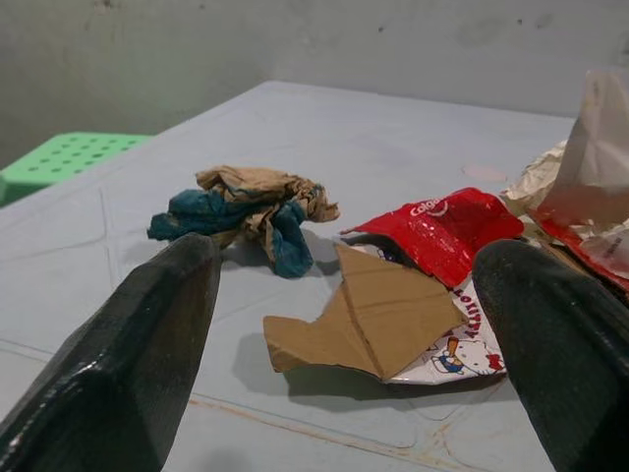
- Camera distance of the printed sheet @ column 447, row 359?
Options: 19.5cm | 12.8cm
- 19.5cm
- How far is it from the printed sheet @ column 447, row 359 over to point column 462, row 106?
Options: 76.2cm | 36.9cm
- 76.2cm
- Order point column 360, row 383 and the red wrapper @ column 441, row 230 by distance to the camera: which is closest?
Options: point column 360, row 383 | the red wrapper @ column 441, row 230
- point column 360, row 383
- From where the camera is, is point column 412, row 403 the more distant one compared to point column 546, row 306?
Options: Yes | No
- Yes
